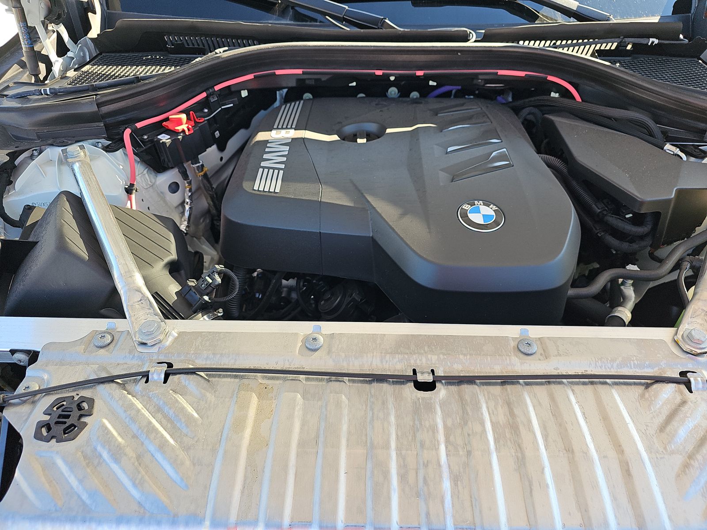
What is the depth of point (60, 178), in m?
0.760
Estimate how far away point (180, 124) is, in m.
0.830
